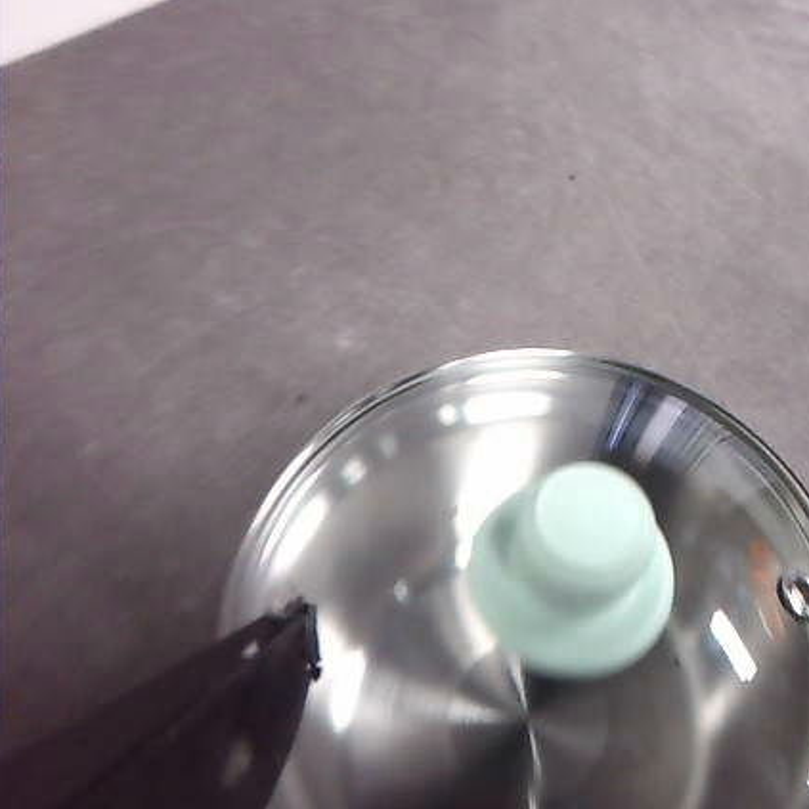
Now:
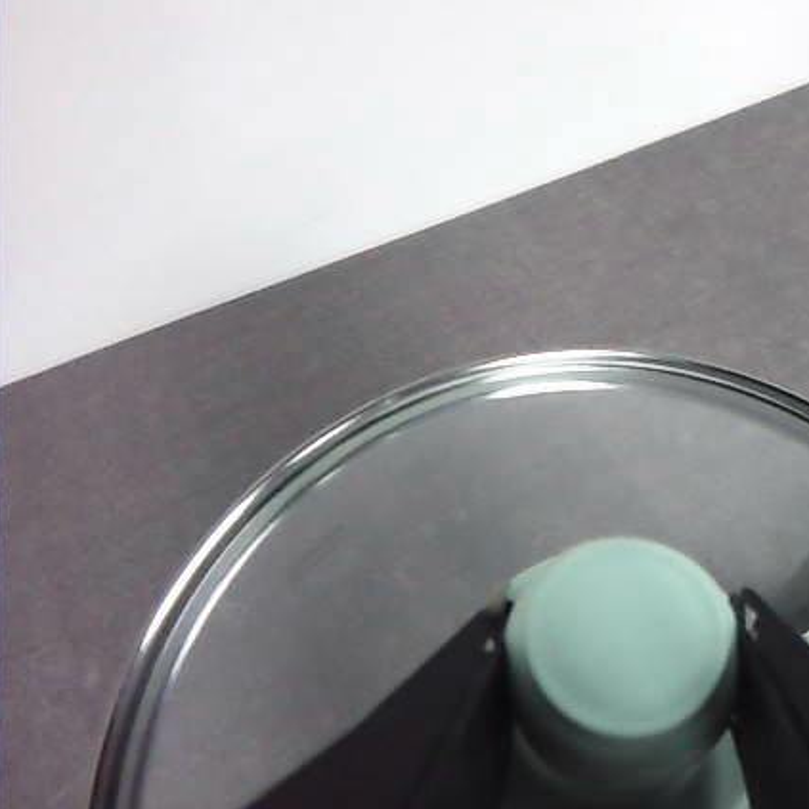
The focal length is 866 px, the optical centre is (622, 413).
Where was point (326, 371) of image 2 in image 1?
out of view
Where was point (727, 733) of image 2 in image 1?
on the gripper
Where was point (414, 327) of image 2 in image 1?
out of view
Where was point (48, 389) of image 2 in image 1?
out of view
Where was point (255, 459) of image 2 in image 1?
out of view
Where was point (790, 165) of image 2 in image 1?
[158, 95]
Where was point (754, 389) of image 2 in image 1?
moved
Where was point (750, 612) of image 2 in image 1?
on the gripper
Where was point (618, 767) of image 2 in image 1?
moved
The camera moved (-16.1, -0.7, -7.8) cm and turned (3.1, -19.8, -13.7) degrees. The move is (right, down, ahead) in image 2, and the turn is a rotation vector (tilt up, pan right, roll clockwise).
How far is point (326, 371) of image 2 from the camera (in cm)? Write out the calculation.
Same point in image 1: out of view, so can't triangulate
Estimated depth ≈ 51.8 cm
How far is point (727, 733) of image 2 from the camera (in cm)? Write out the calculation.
Same point in image 1: it moves with the camera, so can't triangulate
Estimated depth ≈ 10.8 cm
